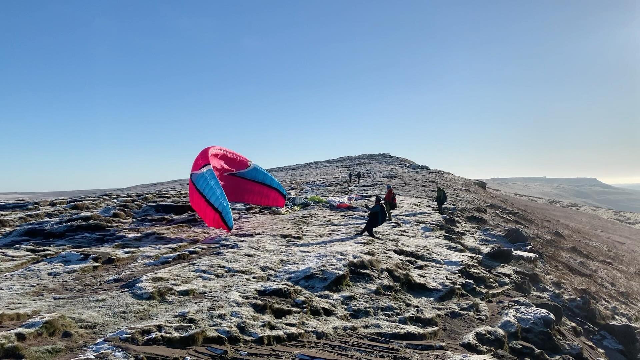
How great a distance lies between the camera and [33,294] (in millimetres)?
7371

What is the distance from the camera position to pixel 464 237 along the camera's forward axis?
1441 cm

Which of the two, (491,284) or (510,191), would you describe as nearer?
(491,284)

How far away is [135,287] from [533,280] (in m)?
10.1

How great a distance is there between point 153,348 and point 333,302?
3.45 meters

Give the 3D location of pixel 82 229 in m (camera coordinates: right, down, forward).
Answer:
(-7.65, 1.61, 12.79)

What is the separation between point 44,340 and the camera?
552 cm

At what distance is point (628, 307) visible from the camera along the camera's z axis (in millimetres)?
11812

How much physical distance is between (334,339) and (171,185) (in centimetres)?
3749

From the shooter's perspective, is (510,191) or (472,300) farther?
(510,191)

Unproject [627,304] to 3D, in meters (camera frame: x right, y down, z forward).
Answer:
(9.32, 3.77, 12.05)

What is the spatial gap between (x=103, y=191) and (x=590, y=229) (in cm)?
4598

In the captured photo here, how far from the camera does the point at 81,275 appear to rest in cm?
866

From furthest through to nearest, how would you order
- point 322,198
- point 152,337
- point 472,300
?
point 322,198 → point 472,300 → point 152,337

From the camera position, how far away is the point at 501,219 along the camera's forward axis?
19.4 m

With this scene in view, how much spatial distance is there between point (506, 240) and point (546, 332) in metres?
6.99

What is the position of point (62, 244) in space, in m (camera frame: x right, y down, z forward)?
(-7.31, 1.84, 11.27)

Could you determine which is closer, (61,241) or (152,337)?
(152,337)

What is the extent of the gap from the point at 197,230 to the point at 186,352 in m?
8.16

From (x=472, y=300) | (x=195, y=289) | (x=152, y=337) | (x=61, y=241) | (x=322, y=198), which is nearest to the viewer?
(x=152, y=337)

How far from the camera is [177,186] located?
35.4 metres

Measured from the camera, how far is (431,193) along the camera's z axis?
2400 cm

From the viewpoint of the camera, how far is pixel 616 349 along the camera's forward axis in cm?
895
